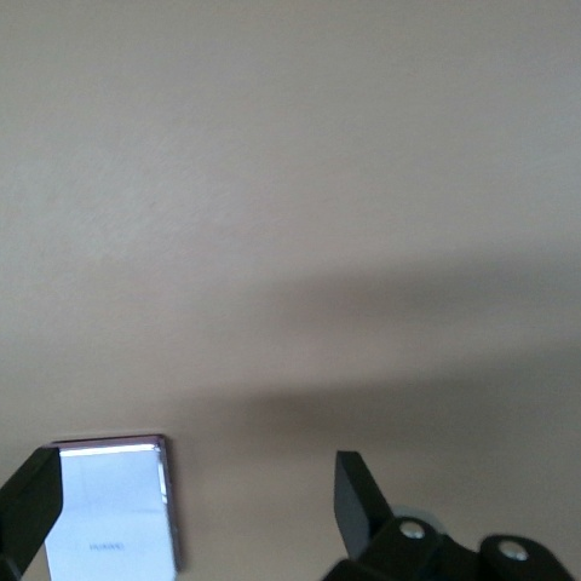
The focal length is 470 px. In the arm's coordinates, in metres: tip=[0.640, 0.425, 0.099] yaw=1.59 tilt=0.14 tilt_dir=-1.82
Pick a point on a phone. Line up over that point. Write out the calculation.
Phone: at (114, 533)
Where the gripper would land: (237, 386)
Error right in the picture ≈ -0.069 m
Error up in the picture ≈ -0.083 m
Picture right, in the arm's axes = (cos(yaw), sin(yaw)) = (cos(1.59), sin(1.59)) = (-0.019, 1.000)
Picture up, in the arm's axes = (-sin(yaw), cos(yaw)) = (-1.000, -0.019)
Move = error right × picture right + error up × picture up = -0.069 × (-0.019, 1.000) + (-0.083) × (-1.000, -0.019) = (0.084, -0.067) m
Target = tip + move = (0.640, 0.425) + (0.084, -0.067) = (0.724, 0.358) m
Length of the move = √(0.084² + (-0.067)²) = 0.107 m
Already lined up (within 0.02 m)? 0.107 ≥ 0.02, so no
